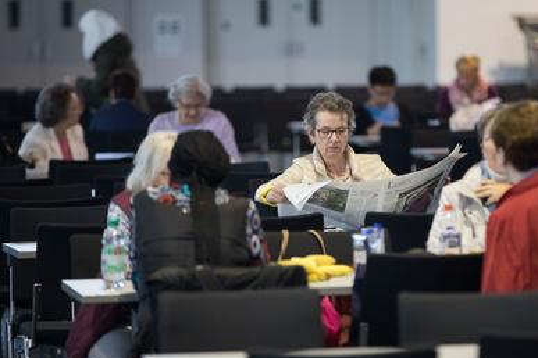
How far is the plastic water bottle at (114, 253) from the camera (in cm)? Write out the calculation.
Edge pixels: (113, 219), (117, 288)
True size ≈ 24.5 cm
Size in the image = √((117 - 113)² + (288 - 219)²) = 69 px
Focal length ≈ 3270 px
Distance from the camera = focal length × true size / size in the image = 3270 × 24.5 / 69 = 1161.1 cm
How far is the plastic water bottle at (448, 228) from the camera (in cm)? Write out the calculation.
Edge pixels: (450, 203), (449, 254)
True size ≈ 18.1 cm
Size in the image = √((450 - 449)² + (254 - 203)²) = 51 px
Distance from the camera = focal length × true size / size in the image = 3270 × 18.1 / 51 = 1160.5 cm
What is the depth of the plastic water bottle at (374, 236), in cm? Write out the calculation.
Edge pixels: (376, 223), (376, 253)
True size ≈ 11.0 cm
Size in the image = 253 - 223 = 30 px
Distance from the camera = focal length × true size / size in the image = 3270 × 11.0 / 30 = 1199.0 cm
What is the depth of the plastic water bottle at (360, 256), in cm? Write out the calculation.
Edge pixels: (359, 232), (361, 278)
True size ≈ 16.2 cm
Size in the image = √((361 - 359)² + (278 - 232)²) = 46 px
Distance from the camera = focal length × true size / size in the image = 3270 × 16.2 / 46 = 1151.6 cm
